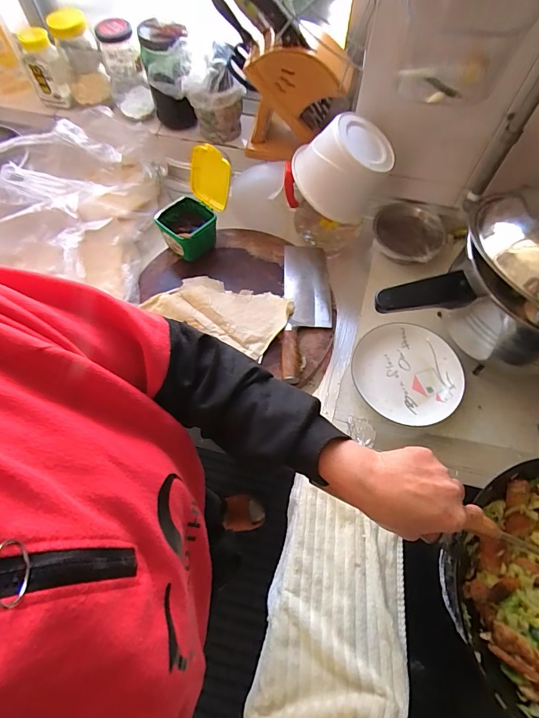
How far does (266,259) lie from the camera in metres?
0.797

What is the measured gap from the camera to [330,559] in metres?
0.580

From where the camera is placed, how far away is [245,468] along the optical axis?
142.0 cm

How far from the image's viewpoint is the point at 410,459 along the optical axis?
0.351 metres

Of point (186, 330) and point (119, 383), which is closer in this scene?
point (119, 383)

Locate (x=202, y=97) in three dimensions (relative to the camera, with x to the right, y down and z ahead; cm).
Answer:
(-13.6, -52.8, 75.7)

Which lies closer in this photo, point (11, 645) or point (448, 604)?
point (11, 645)

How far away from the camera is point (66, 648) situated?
18.4 cm

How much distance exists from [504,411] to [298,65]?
2.399 ft

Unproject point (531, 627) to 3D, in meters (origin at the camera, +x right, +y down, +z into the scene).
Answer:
(0.320, 0.327, 0.463)

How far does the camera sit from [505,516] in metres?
0.522

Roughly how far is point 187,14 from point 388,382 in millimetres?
812

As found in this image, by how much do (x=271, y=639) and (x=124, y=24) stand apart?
3.655ft

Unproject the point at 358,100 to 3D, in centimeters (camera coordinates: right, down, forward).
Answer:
(16.2, -46.9, 67.8)

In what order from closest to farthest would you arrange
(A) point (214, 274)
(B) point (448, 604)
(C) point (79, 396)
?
(C) point (79, 396) → (B) point (448, 604) → (A) point (214, 274)

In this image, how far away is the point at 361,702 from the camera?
488 mm

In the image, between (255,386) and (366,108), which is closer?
(255,386)

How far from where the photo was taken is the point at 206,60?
2.406 ft

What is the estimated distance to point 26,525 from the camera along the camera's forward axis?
187 mm

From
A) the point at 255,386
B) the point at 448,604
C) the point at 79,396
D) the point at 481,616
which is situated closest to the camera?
the point at 79,396

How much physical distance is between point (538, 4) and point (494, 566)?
77.8cm

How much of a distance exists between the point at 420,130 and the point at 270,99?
0.288 metres

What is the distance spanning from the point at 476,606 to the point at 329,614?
197mm
